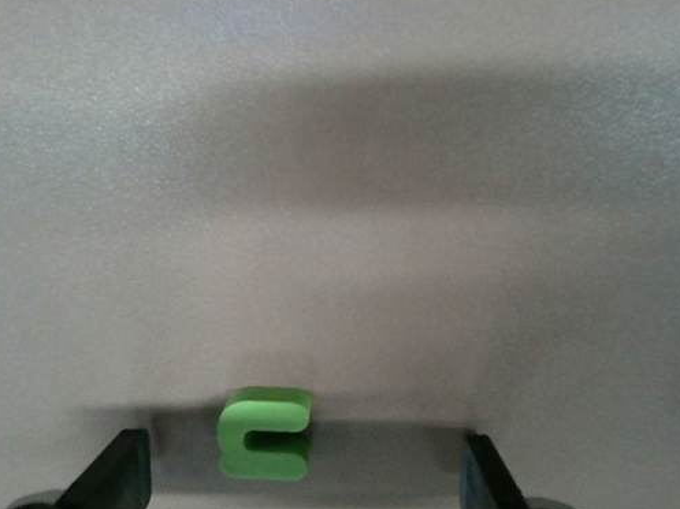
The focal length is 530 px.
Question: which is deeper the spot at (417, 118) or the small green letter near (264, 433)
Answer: The small green letter near (264, 433)

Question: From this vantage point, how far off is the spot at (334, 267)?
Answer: 13.5 cm

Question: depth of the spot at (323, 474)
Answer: 14.9 cm

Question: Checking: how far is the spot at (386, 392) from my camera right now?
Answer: 14.3 cm

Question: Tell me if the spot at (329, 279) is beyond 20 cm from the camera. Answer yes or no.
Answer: No

